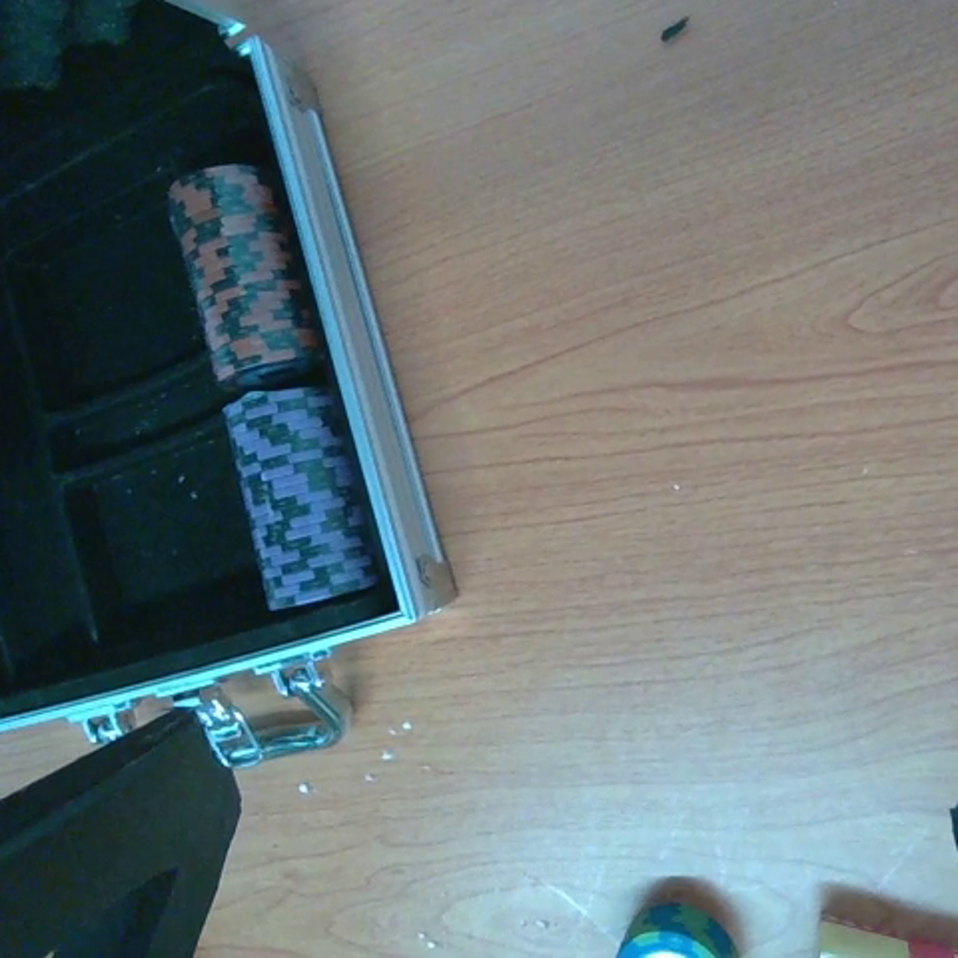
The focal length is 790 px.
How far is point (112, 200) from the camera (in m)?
0.303
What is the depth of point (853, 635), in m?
0.241
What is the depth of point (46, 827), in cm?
6.9
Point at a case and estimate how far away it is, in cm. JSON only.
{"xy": [98, 557], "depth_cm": 32.0}
